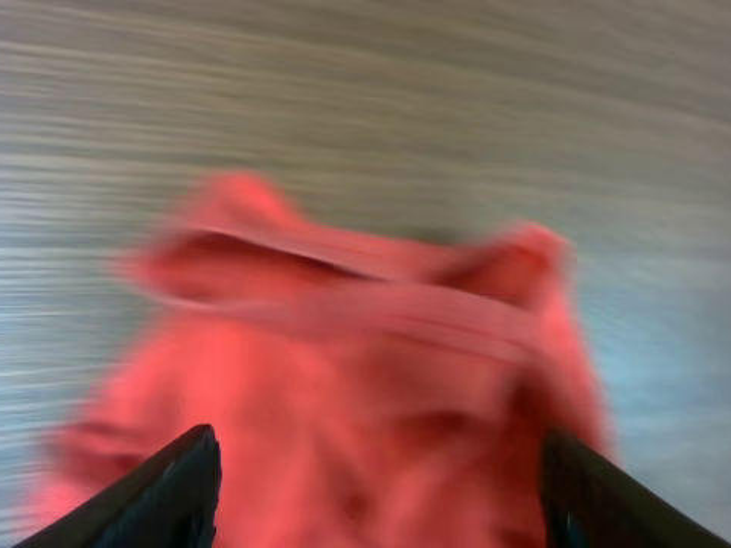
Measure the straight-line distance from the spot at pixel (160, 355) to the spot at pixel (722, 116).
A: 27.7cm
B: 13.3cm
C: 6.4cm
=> A: 27.7cm
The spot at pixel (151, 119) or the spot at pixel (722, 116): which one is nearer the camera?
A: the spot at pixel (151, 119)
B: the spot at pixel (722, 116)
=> A: the spot at pixel (151, 119)
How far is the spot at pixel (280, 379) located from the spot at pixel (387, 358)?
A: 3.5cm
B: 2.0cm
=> A: 3.5cm
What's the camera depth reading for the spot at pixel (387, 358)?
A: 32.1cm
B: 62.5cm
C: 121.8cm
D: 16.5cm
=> D: 16.5cm
